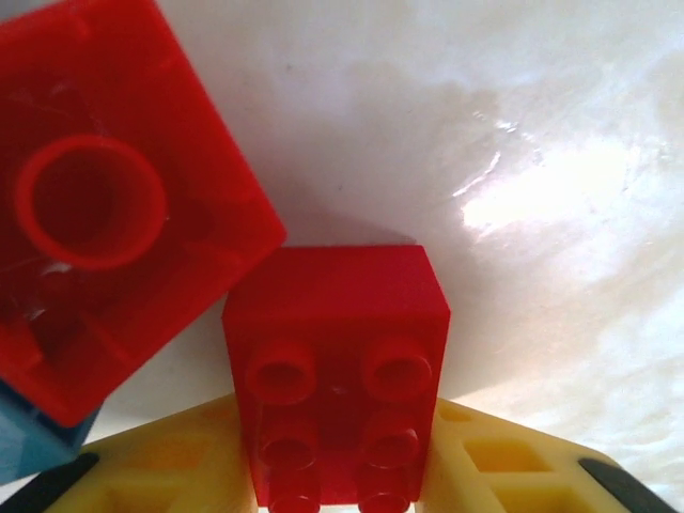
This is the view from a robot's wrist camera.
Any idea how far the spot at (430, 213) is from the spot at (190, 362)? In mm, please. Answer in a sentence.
Between the spot at (430, 213) and the spot at (190, 362), the distance is 56mm.

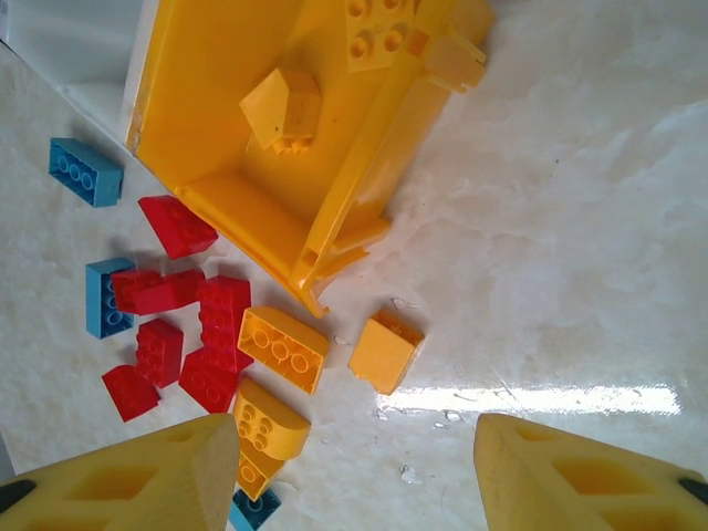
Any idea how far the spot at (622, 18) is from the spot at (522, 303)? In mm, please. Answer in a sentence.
Between the spot at (622, 18) and the spot at (522, 303), the distance is 129mm.

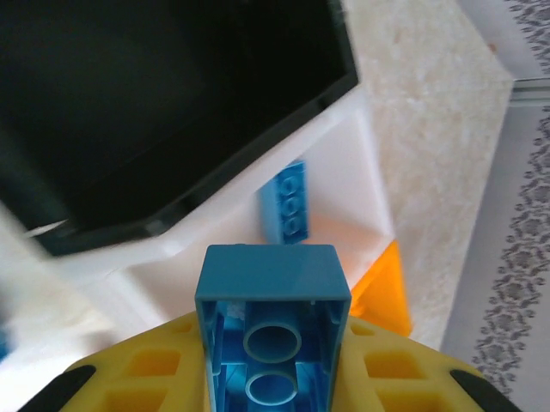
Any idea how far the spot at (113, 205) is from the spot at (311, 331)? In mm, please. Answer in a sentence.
Between the spot at (113, 205) and the spot at (311, 331), the distance is 113mm.

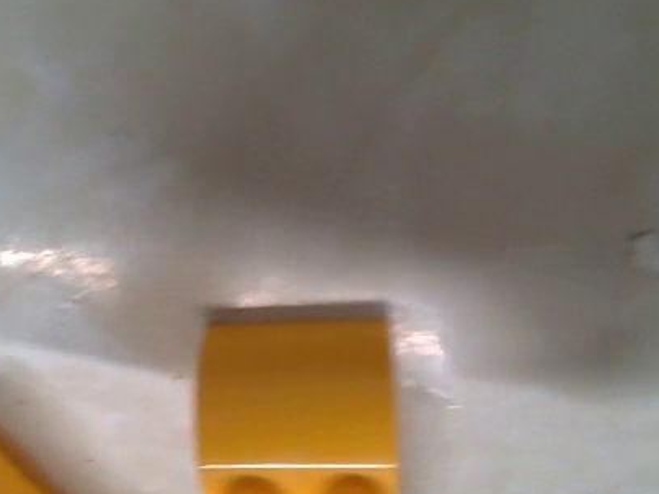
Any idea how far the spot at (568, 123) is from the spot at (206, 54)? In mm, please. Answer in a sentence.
Between the spot at (568, 123) and the spot at (206, 54), the distance is 53mm.

